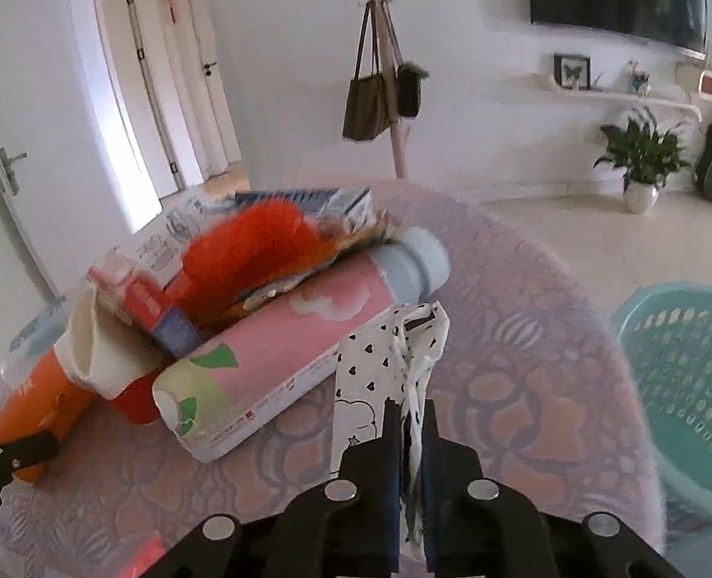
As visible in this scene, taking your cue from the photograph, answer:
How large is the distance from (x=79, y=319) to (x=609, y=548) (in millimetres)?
245

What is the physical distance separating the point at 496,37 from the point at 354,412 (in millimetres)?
1763

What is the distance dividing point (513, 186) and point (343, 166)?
833mm

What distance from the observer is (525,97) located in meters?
1.496

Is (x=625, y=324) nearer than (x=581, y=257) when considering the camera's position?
Yes

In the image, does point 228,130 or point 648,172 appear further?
point 228,130

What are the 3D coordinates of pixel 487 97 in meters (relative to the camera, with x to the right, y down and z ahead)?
(0.554, -0.869, 1.516)

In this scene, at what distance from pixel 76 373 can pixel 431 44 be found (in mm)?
1684

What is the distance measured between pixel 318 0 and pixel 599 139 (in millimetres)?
1471

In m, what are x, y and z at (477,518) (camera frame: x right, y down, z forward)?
(0.024, 0.046, 0.066)

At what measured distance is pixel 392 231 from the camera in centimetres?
21.6

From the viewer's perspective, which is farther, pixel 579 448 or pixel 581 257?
pixel 581 257

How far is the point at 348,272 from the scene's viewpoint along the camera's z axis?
7.79 inches

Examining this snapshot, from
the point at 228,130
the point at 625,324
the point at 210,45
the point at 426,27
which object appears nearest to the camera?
the point at 625,324

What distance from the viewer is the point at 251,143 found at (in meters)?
1.668

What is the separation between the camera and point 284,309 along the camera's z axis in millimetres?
187

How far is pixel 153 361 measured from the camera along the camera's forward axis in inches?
7.68

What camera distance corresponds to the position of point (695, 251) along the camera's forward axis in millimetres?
1264

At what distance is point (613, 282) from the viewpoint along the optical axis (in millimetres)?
1224

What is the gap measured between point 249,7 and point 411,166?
3.477 ft

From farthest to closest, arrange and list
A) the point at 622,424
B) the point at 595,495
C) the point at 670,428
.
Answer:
the point at 670,428
the point at 622,424
the point at 595,495

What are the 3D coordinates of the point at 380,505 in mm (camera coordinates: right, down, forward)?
(4, 44, 71)

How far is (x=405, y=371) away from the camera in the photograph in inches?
4.33
